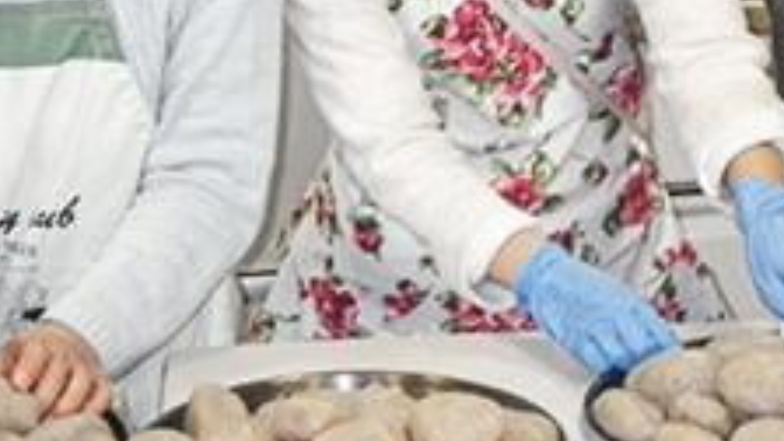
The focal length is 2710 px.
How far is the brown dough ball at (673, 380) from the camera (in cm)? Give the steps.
Endpoints: (625, 389), (709, 351)
Real size ≈ 5.4 cm
Size in pixels = sqrt((709 - 625)^2 + (389 - 351)^2) = 92 px
Distance from the camera = focal length * real size / size in pixels = 2710 * 5.4 / 92 = 159.1 cm
